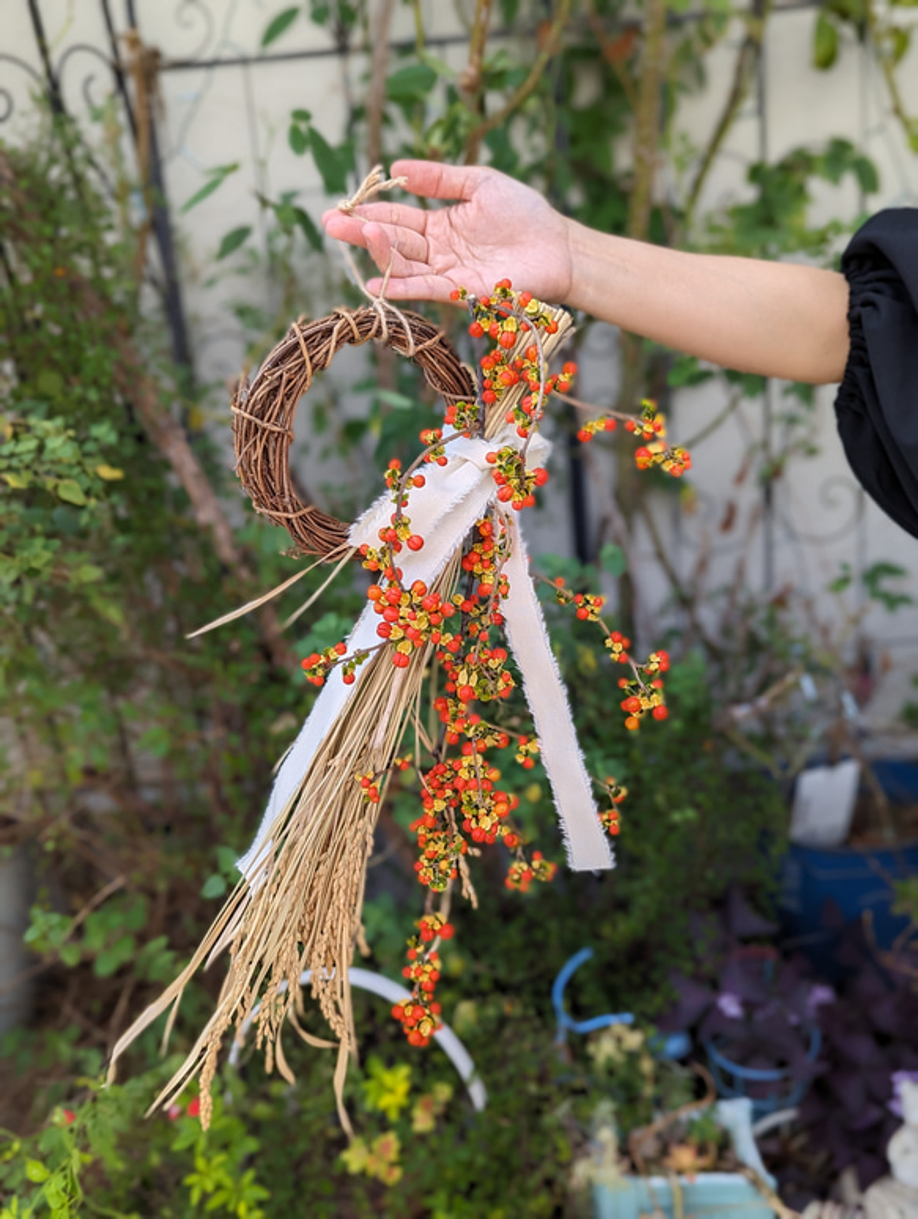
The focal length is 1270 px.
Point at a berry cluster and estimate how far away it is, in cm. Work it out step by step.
Pixel: (473, 633)
Edge pixels: (422, 1043), (523, 293)
Span in pixels = √((523 − 422)² + (1043 − 293)²) = 757 px
Actual span ≈ 49.8 cm
Distance = focal length × actual span / span in pixels = 1270 × 49.8 / 757 = 83.5 cm
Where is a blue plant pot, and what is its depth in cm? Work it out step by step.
Pixel: (761, 1079)
Edge pixels: (714, 1079), (808, 1078)
Span in pixels = √((808 − 714)² + (1079 − 1078)²) = 94 px
Actual span ≈ 10.7 cm
Distance = focal length × actual span / span in pixels = 1270 × 10.7 / 94 = 144.6 cm
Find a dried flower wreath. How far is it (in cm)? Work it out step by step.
Pixel: (396, 671)
Edge pixels: (345, 1125), (503, 281)
Span in pixels = √((503 − 345)² + (1125 − 281)²) = 859 px
Actual span ≈ 57.4 cm
Distance = focal length × actual span / span in pixels = 1270 × 57.4 / 859 = 84.9 cm
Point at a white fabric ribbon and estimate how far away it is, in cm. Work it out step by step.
Pixel: (525, 640)
Edge pixels: (449, 444), (575, 870)
Span in pixels = √((575 − 449)² + (870 − 444)²) = 444 px
Actual span ≈ 30.1 cm
Distance = focal length × actual span / span in pixels = 1270 × 30.1 / 444 = 86.1 cm
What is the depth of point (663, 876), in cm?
146.6
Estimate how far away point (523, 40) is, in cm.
169.8
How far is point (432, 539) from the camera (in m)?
0.83
